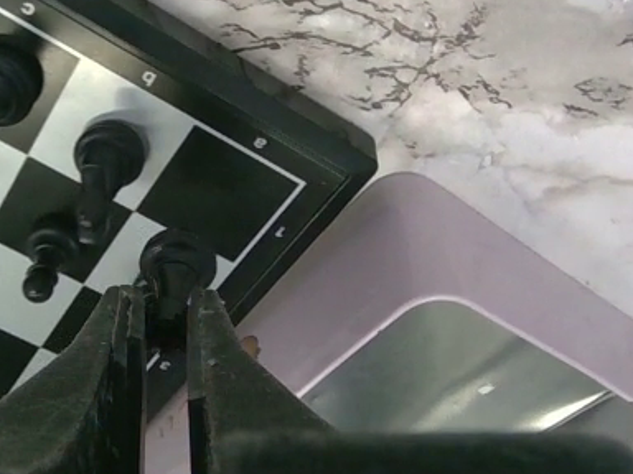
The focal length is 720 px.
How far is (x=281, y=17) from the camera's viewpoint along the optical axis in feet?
0.578

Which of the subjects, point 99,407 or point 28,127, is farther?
point 28,127

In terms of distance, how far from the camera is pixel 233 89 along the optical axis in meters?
0.170

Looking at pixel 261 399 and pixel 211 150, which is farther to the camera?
pixel 211 150

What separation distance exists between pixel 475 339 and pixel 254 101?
11.5cm

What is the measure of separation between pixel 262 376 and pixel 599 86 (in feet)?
0.453

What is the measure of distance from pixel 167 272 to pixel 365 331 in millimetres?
49

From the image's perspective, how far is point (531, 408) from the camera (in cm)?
26.0

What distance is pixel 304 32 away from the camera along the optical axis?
0.179 metres

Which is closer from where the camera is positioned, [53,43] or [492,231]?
[53,43]

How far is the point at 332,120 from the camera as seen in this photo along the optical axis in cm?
19.1

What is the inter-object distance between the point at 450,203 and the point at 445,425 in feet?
0.323

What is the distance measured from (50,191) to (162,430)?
0.093 metres

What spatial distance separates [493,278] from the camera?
0.185 metres

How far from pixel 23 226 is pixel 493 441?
0.178 metres

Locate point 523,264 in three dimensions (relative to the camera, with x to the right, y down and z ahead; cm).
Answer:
(5.5, 0.7, 20.7)

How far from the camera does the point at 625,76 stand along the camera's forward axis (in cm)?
19.2

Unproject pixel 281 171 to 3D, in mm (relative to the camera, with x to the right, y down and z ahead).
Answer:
(-10, -17, 183)

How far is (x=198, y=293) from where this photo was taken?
135mm

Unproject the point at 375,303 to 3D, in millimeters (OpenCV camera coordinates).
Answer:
(13, 16, 175)

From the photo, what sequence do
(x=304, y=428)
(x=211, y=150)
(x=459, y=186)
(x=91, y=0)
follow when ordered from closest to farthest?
(x=304, y=428), (x=91, y=0), (x=211, y=150), (x=459, y=186)

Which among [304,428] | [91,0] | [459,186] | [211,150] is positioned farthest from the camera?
[459,186]

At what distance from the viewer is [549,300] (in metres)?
0.201
